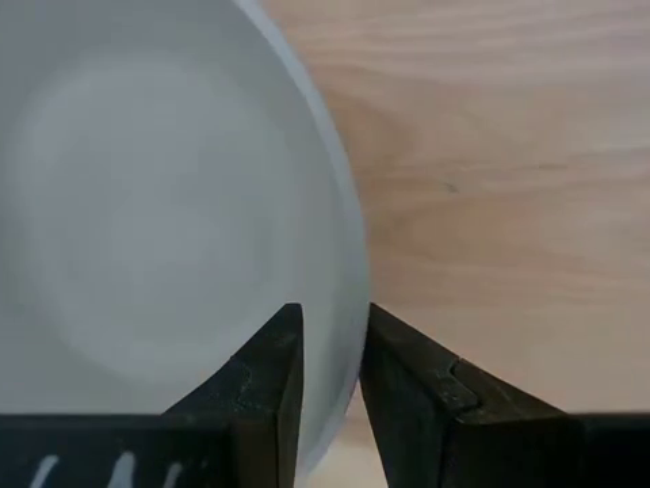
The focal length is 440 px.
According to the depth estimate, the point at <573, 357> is 16.1 centimetres from the camera.
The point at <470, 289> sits 16.2 centimetres from the camera.
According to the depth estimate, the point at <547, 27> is 13.9 centimetres from the camera.
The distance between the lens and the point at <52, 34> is 14.1 centimetres.
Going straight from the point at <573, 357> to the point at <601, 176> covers 6.3 centimetres.
